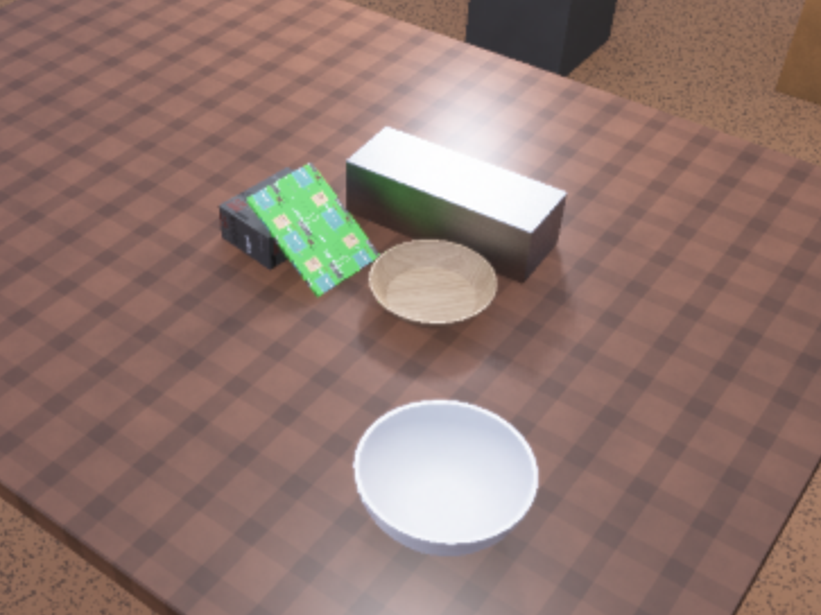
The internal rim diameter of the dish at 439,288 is 11.3 centimeters.
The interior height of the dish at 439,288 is 2.0 centimeters.
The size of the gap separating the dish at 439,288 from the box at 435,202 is 0.7 centimeters.
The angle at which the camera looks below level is 42 degrees.
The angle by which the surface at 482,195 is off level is 0 degrees.
